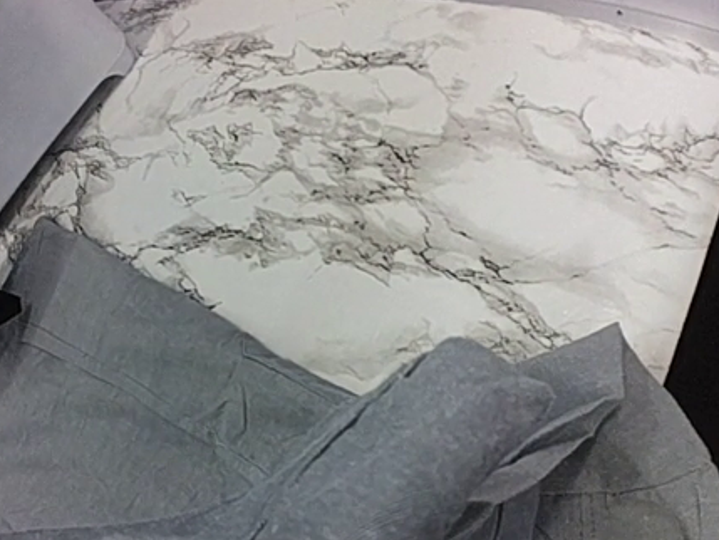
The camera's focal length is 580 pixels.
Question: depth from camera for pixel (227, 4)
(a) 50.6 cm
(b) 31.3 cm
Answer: a

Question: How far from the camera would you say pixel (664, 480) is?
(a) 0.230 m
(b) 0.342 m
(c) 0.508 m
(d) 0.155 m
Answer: a

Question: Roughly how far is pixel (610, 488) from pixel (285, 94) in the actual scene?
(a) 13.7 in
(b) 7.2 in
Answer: a

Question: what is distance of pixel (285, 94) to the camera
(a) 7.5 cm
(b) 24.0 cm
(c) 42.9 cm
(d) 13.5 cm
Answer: c

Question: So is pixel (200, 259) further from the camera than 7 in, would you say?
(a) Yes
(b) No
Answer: a

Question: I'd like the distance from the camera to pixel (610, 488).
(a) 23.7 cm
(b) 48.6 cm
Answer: a

